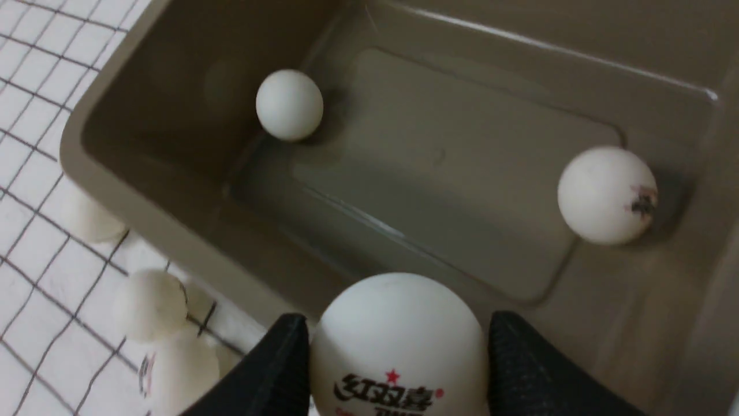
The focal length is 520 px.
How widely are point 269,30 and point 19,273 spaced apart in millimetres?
245

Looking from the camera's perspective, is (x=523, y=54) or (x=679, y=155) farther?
(x=523, y=54)

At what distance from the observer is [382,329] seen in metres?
0.105

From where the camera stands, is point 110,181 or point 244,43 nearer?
point 110,181

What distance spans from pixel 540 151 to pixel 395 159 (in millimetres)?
80

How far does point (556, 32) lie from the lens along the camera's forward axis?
0.953 ft

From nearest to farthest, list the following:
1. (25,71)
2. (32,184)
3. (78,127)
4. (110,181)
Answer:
(110,181)
(78,127)
(32,184)
(25,71)

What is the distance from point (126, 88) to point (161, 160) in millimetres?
42

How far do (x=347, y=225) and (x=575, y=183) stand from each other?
124mm

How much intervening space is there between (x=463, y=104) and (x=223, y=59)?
5.82 inches

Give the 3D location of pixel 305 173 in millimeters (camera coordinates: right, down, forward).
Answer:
(-46, -27, 318)

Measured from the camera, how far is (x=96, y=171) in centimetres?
25.1

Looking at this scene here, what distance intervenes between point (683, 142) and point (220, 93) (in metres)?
0.257

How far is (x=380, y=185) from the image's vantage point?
297mm

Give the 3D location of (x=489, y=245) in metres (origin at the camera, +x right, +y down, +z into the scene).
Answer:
(0.054, 0.014, 0.262)

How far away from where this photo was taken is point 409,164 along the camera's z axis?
0.296 meters

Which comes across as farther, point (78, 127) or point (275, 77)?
point (275, 77)

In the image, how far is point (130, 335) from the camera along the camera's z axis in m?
0.288

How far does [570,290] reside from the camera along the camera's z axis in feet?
0.790

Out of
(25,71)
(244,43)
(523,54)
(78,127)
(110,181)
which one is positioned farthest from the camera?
(25,71)

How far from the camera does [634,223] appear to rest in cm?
21.6

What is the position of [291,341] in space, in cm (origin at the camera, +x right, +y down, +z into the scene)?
(-1.7, 2.4, 10.1)

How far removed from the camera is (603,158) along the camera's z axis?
0.736 ft
